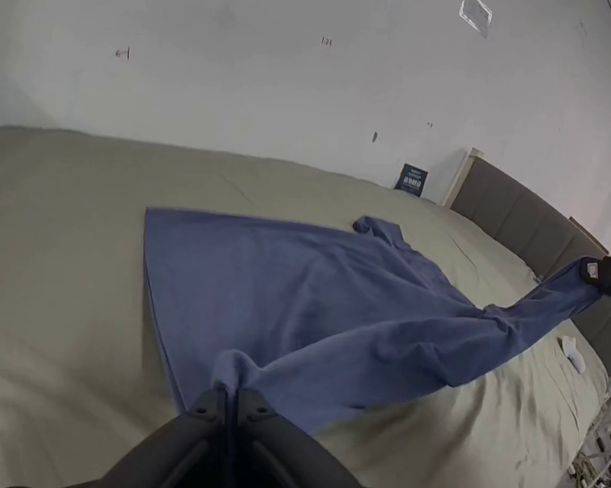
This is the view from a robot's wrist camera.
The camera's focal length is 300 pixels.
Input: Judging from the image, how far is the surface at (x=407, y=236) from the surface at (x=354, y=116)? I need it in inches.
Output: 23 inches
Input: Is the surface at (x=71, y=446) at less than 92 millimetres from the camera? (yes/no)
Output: no
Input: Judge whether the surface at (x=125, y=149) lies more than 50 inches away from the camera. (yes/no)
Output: no
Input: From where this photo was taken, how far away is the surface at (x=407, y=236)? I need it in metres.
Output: 0.83 metres
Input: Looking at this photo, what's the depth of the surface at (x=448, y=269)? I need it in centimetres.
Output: 75 centimetres
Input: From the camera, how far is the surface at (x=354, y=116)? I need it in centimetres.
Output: 113 centimetres
